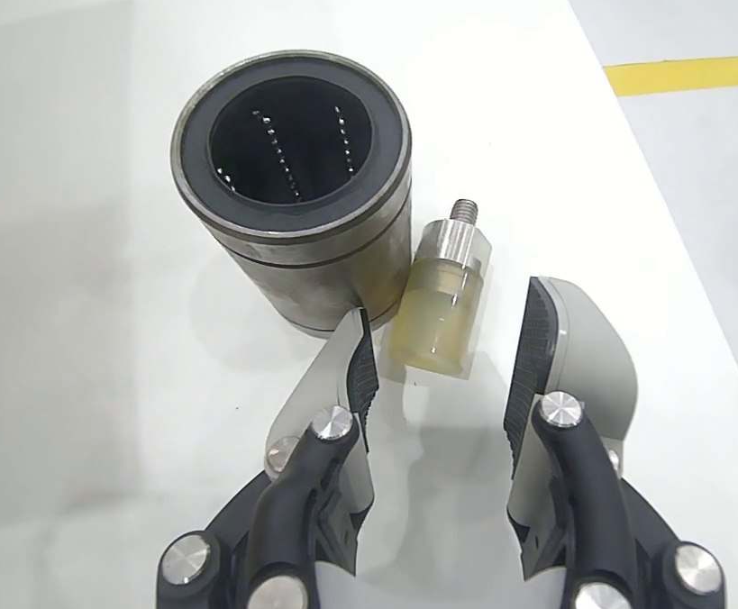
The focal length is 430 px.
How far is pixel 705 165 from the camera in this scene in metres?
0.887

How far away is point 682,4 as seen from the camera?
105.7 cm

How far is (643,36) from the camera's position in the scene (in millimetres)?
1030

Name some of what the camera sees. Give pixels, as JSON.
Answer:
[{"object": "steel cylindrical bearing", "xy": [296, 198]}, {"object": "metal stud", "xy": [444, 298]}]

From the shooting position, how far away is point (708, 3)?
105.1 centimetres

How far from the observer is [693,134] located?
3.014 ft

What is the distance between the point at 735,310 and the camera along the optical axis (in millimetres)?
769
